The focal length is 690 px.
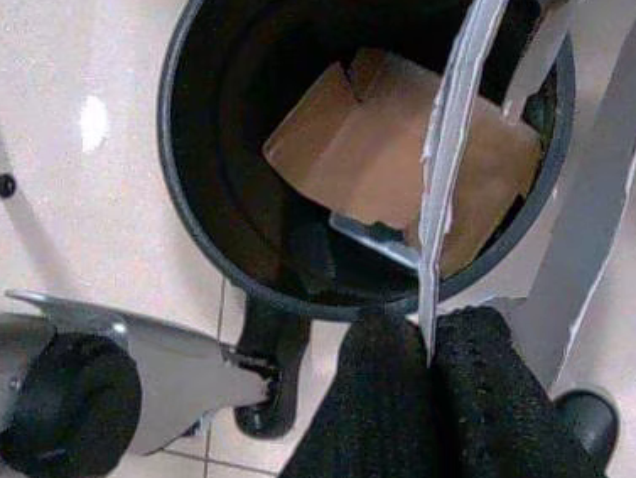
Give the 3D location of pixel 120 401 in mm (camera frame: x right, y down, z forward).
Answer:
(-107, 89, 378)

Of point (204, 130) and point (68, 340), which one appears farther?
point (204, 130)

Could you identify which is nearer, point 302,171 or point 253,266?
point 253,266

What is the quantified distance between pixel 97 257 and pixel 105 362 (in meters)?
0.42

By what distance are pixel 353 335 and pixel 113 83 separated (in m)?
0.72

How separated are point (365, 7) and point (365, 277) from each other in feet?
0.74

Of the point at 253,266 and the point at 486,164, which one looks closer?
the point at 253,266

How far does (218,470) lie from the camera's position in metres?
0.70

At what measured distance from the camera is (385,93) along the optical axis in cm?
61.0

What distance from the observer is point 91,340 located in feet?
1.21

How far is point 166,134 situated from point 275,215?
132mm

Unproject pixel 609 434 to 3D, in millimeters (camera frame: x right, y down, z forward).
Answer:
(260, 174, 574)

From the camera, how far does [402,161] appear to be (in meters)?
0.60

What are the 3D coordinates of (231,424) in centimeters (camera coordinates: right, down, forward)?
(-8.6, 19.1, 69.7)

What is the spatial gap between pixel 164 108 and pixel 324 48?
0.18 meters

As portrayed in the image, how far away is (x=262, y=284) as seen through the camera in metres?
0.41

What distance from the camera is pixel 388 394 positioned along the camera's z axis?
7.0 cm

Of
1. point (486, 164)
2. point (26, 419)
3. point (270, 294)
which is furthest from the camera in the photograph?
point (486, 164)

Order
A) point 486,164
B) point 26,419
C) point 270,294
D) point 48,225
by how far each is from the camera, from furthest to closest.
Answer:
point 48,225 > point 486,164 > point 270,294 > point 26,419

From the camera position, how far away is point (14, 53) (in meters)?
0.80

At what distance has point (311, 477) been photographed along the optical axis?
6.3cm

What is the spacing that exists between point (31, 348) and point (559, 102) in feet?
1.02

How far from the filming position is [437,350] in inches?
3.34
